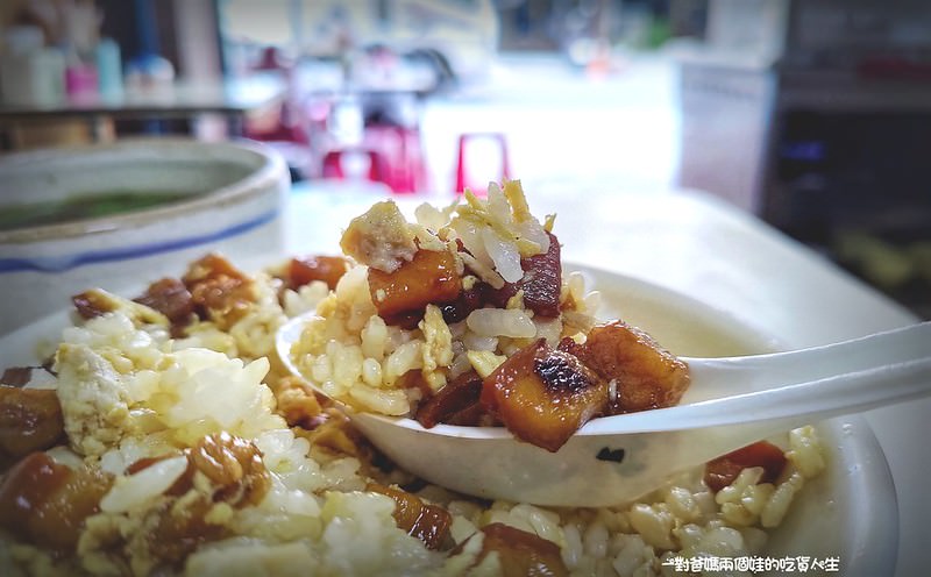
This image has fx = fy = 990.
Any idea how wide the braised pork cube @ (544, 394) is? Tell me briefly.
Close to 1.7 cm.
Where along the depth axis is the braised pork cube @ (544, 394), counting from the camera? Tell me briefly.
It's 13.3 cm away.
